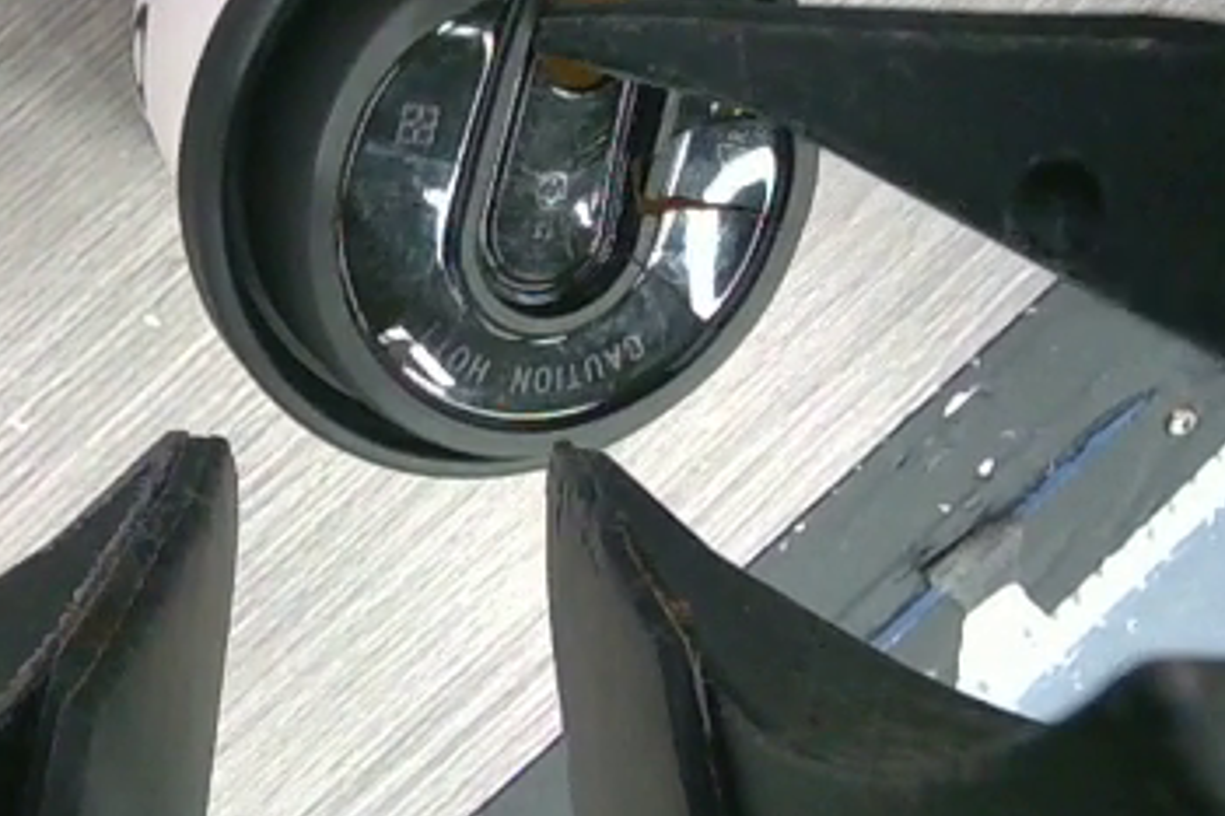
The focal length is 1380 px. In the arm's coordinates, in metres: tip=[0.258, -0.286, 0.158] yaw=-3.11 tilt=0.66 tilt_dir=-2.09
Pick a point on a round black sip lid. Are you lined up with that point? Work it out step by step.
Round black sip lid: pixel (477, 250)
Going straight down, the gripper lands at: (302, 369)
Offset right in the image ≈ 0.021 m
Offset up in the image ≈ 0.016 m
Image right, in the arm's axes = (cos(yaw), sin(yaw)) = (cos(-3.11), sin(-3.11)) = (-1.000, -0.032)
Image up, in the arm's axes = (-sin(yaw), cos(yaw)) = (0.032, -1.000)
Move = offset right · image right + offset up · image up = 0.021 · (-1.000, -0.032) + 0.016 · (0.032, -1.000) = (-0.020, -0.017) m
Goal = tip + move = (0.258, -0.286) + (-0.020, -0.017) = (0.238, -0.303) m
Distance to move = √((-0.020)² + (-0.017)²) = 0.026 m
Lined up (within 0.02 m)? 0.026 ≥ 0.02, so no
